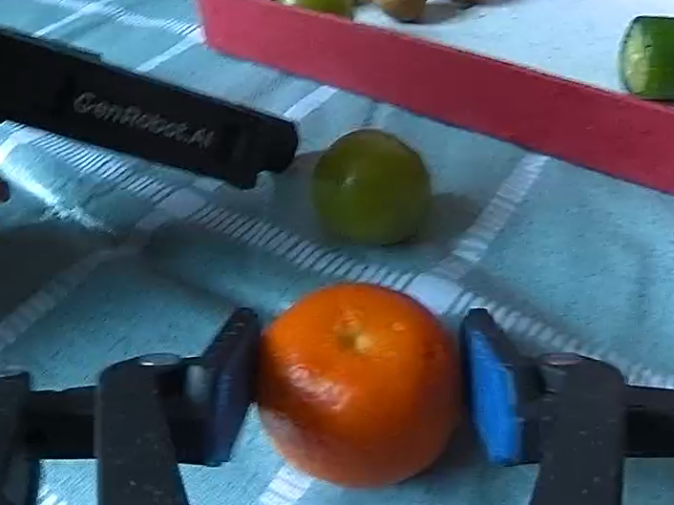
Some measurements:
<question>Is the green round fruit at (369, 185) farther from the camera than the orange tangerine at (359, 384), or is it the other way around? Reply in plain English.</question>
<answer>As for the green round fruit at (369, 185) and the orange tangerine at (359, 384), the farther away is the green round fruit.</answer>
<question>Does the green round fruit at (369, 185) stretch wider than 2 cm? Reply YES or NO.</question>
<answer>YES.</answer>
